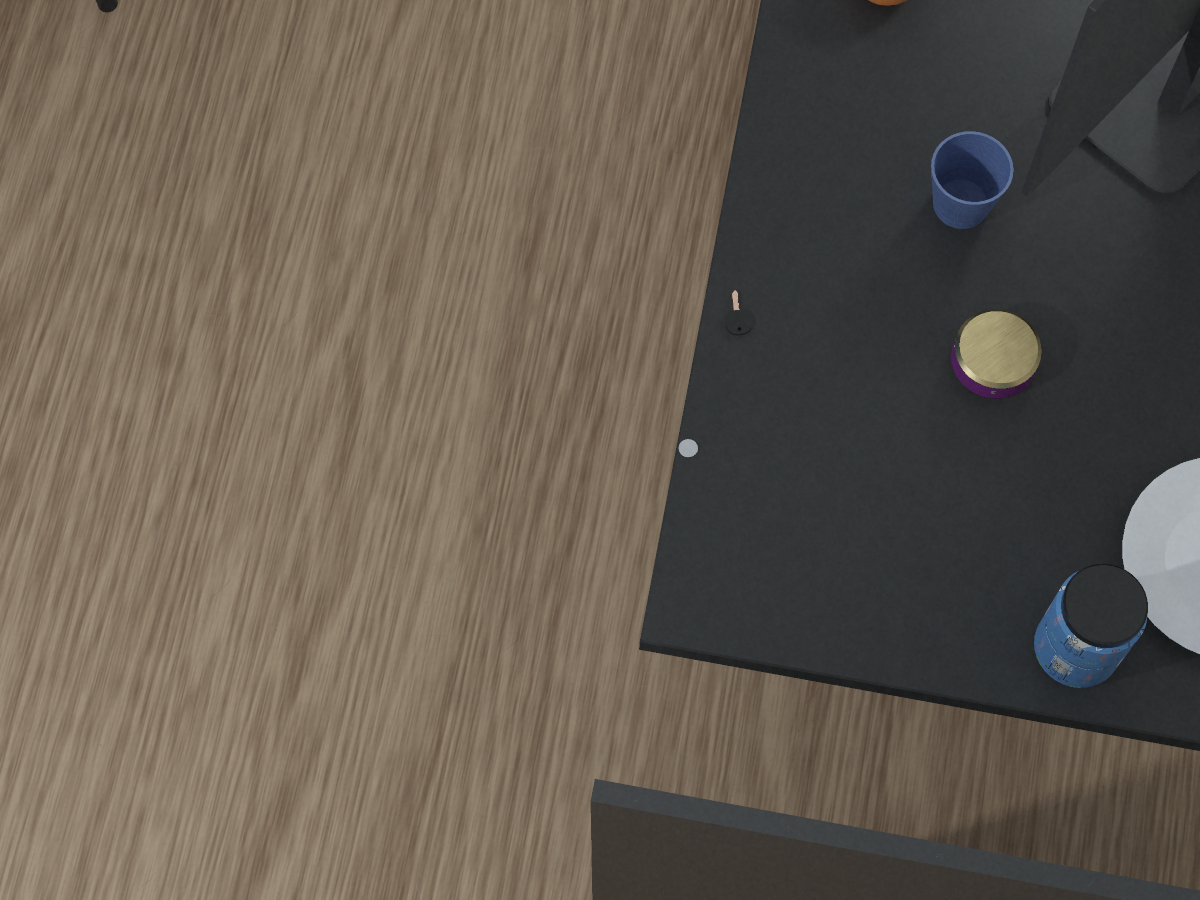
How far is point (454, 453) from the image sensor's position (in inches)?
121.81

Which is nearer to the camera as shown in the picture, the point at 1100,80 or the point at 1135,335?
the point at 1100,80

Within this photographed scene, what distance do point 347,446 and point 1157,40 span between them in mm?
1257

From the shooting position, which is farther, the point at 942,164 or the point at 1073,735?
the point at 1073,735

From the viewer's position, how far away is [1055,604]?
7.108 ft

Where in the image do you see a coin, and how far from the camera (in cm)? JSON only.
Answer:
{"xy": [688, 448], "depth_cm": 234.5}

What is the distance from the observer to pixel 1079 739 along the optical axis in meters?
2.96

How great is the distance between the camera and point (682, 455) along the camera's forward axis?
2.34 m

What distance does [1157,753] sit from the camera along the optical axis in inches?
116.26

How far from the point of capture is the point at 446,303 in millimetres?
3169

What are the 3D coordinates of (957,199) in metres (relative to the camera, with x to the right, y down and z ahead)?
(0.352, -0.247, 2.356)

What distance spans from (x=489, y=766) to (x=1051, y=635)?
3.147 ft

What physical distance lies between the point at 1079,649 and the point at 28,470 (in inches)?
59.17

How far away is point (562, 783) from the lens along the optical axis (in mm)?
2940

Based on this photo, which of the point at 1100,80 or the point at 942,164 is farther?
the point at 942,164

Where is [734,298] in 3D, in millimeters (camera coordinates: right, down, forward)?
(135, -152, 2401)

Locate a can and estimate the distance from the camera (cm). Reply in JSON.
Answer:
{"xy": [996, 354], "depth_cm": 234.5}

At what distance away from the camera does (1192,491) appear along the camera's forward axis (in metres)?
2.32

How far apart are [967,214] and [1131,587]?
0.44 metres
